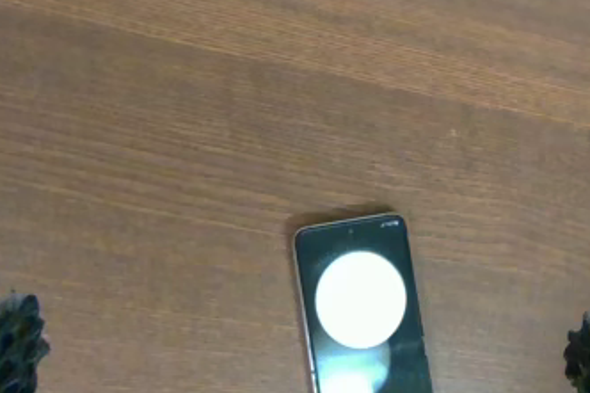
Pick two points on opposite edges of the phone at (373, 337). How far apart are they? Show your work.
Real size ≈ 7.1 cm
Edge pixels: (308, 347), (422, 330)
Size in pixels = √((422 − 308)² + (347 − 330)²) = 115 px
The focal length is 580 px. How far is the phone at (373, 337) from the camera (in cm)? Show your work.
Depth = focal length × real size / size in pixels = 580 × 7.1 / 115 = 35.8 cm
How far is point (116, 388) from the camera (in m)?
0.32
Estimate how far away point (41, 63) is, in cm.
33.8
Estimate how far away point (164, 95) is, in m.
0.35
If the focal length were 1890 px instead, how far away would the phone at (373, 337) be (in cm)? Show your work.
Depth = focal length × real size / size in pixels = 1890 × 7.1 / 115 = 116.7 cm
